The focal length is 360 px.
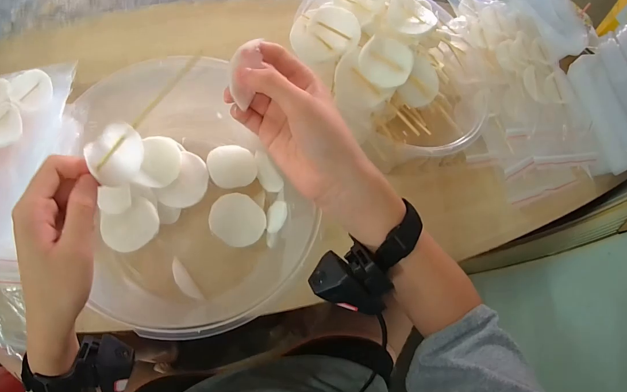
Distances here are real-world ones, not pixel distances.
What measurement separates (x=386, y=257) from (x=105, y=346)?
231 mm

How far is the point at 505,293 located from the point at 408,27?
2.603 feet

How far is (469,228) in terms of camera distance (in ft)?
1.41

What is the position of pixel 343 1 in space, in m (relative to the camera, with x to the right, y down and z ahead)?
(0.037, -0.194, 0.320)

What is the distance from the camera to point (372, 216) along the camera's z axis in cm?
26.4

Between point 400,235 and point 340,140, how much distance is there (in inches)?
3.69

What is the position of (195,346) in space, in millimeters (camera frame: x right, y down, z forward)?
(-297, 410, 846)

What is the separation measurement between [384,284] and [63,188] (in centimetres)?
24.2

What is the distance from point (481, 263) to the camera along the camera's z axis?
0.84 m

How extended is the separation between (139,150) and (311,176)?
118 millimetres

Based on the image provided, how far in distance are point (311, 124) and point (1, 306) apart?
35.8 cm

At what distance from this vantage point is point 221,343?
910 mm

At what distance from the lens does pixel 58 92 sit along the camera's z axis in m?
0.31

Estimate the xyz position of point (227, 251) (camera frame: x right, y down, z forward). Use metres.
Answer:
(-0.084, 0.056, 0.344)

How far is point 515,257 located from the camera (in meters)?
0.79

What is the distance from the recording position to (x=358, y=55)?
0.992 feet

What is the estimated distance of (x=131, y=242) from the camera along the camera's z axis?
1.029ft

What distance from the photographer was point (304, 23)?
0.30 meters
